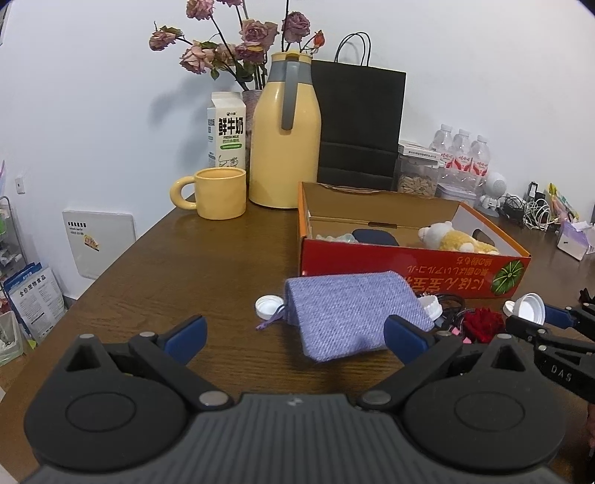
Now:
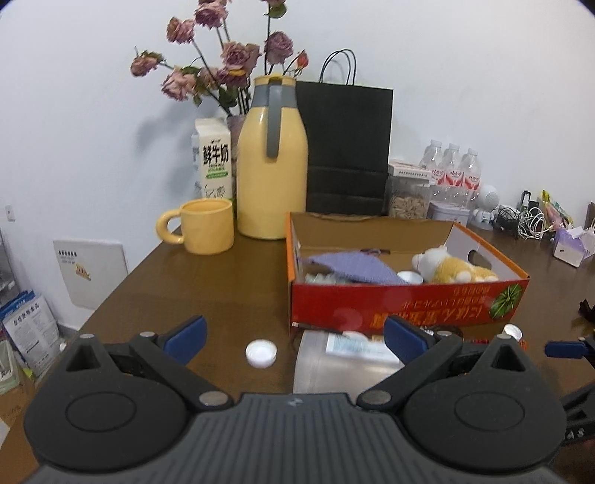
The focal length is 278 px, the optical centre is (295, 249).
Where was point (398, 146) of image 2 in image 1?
[409, 128]
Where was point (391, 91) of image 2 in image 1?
[403, 74]
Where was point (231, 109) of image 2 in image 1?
[246, 84]
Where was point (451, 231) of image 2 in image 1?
[457, 210]
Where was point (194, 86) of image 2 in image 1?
[212, 60]
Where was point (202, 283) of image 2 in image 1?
[214, 245]
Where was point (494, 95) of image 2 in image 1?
[505, 86]
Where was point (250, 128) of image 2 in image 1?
[266, 101]
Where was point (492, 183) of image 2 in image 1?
[500, 171]
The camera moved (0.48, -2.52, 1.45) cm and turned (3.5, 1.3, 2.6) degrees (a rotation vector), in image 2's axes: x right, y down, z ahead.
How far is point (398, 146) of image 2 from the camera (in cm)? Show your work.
In image 1: (409, 128)
Lens distortion: too large to triangulate
Depth by eye: about 68.6 cm
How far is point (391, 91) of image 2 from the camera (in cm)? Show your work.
In image 1: (403, 74)
Lens distortion: too large to triangulate
Depth by eye: about 52.0 cm
